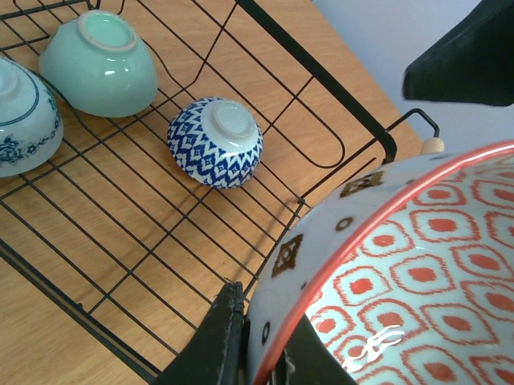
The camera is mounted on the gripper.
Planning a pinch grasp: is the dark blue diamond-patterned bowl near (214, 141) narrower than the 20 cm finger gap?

yes

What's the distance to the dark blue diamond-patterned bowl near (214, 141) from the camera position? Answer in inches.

13.0 in from the camera.

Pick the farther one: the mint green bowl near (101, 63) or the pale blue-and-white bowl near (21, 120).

Farther: the mint green bowl

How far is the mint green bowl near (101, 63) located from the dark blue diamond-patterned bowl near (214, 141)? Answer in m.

I'd say 0.132 m.

